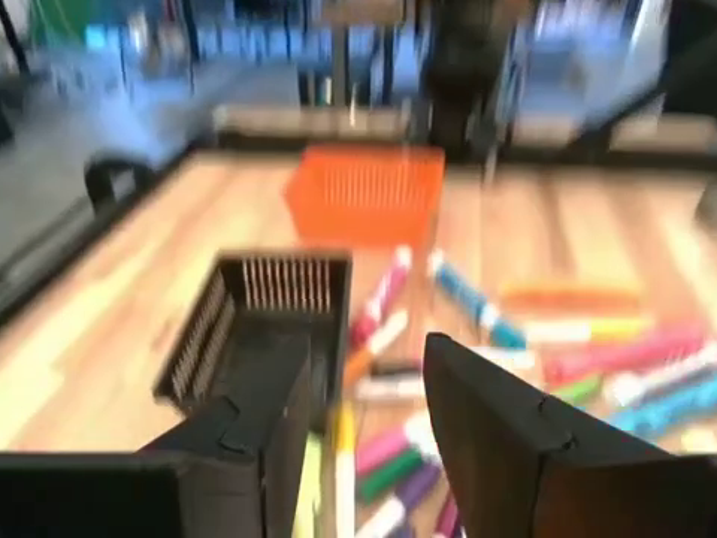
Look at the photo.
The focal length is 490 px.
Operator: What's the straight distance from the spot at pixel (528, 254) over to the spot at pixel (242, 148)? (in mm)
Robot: About 423 mm
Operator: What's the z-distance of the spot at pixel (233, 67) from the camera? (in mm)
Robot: About 4404 mm
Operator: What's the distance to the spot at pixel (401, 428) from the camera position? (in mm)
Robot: About 315 mm
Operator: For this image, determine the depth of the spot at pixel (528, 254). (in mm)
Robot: About 476 mm
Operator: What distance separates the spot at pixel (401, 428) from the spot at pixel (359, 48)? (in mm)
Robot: About 2289 mm
